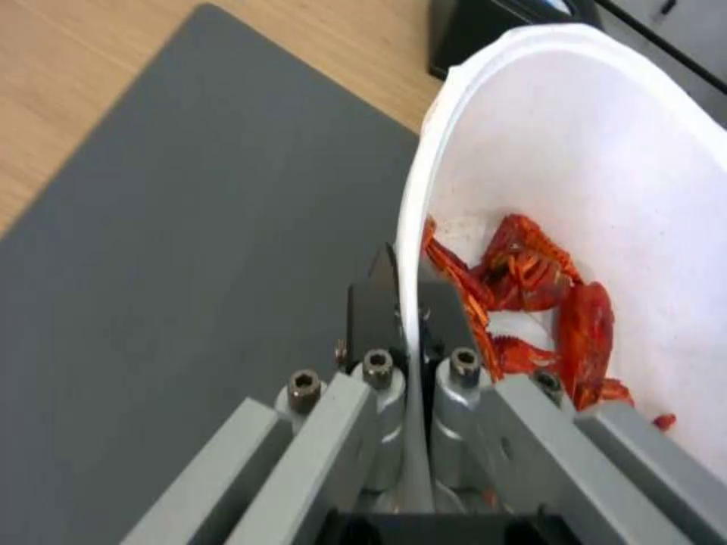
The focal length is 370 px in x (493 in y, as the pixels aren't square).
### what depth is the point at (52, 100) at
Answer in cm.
approx. 31.9 cm

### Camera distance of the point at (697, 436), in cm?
approx. 19.3 cm

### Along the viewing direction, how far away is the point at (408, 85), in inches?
approx. 19.2 in

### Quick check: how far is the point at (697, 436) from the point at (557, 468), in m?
approx. 0.190 m

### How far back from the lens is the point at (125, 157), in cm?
approx. 30.4 cm

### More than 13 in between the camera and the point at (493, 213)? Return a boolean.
false

